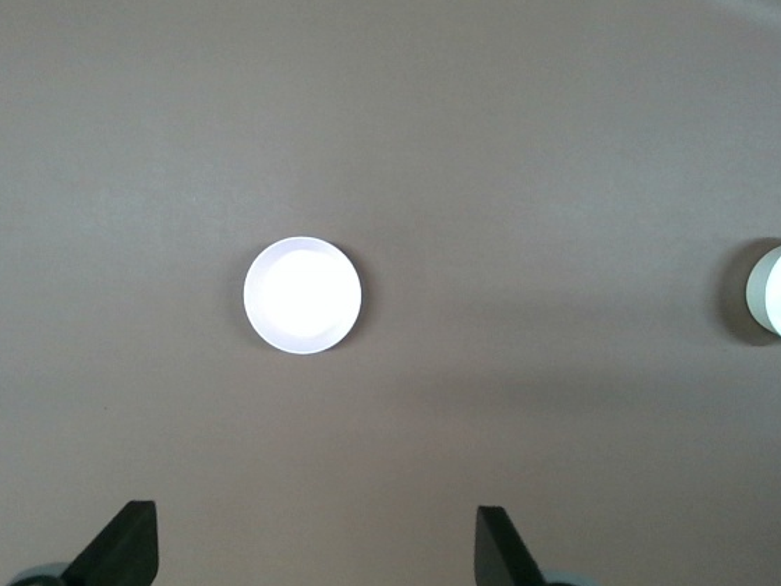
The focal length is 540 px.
can u tell if the white bowl seen at (301, 283) is left or right of gripper
=> Left
How far forward must the end effector still travel before its fingertips come level with the white bowl seen at (301, 283)?
=> 430 millimeters
For alignment with the white bowl seen at (301, 283), how much vertical motion in the tool frame does the gripper need?
=> 77 millimeters up
